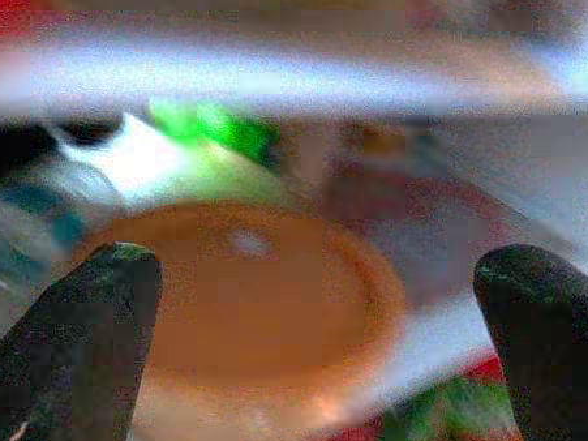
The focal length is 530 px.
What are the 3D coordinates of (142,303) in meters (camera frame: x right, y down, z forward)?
(-0.025, 0.014, 0.089)

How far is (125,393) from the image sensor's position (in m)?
0.081

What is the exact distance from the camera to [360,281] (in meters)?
0.238

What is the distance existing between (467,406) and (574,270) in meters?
0.364

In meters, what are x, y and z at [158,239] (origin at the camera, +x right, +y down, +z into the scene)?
(-0.059, 0.008, 0.229)

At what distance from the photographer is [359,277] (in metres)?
0.240

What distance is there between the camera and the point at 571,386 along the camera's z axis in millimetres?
71

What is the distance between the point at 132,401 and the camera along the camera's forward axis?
8.5 centimetres

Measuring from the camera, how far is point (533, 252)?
0.092 m

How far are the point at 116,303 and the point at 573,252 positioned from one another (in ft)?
1.402

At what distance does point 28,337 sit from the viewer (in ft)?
0.214

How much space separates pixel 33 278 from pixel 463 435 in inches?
13.89

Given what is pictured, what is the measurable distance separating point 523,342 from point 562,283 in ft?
0.039

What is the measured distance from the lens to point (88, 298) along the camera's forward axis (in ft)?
0.240

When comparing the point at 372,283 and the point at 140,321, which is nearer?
the point at 140,321

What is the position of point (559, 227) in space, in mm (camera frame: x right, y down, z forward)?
(224, 6, 452)

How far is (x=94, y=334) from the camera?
6.7 cm

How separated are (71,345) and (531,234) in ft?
1.452
